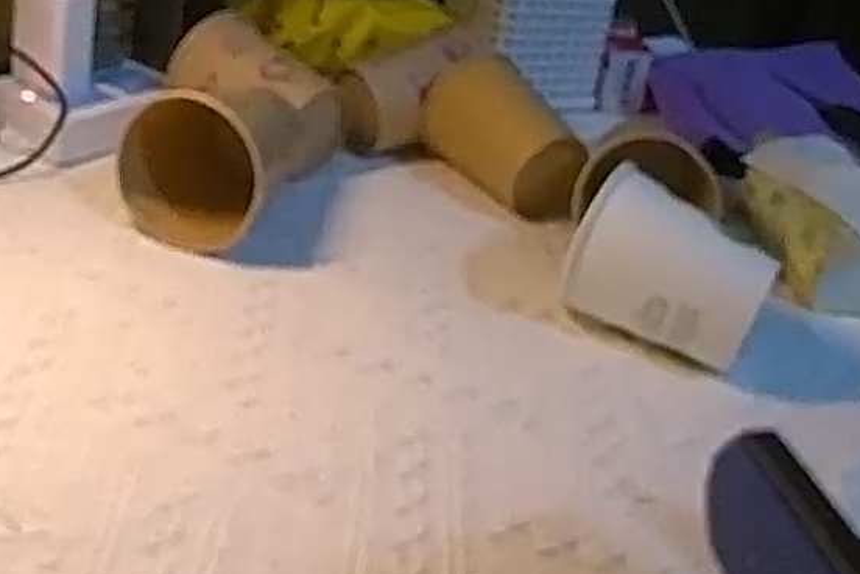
Taking depth into account, what's the distance between the white cup @ 658,275 and the white basket @ 546,7? Roughly is fine. Say it as you would aloud. two hundred ninety-five millimetres
How wide is the white cup @ 658,275 where the fingers would close on it? Roughly is fine. Say it as you would aloud. sixty-one millimetres
From the camera, how far is the white cup @ 658,275? Roughly is fine. Say it as you would aloud. three hundred eighty-three millimetres
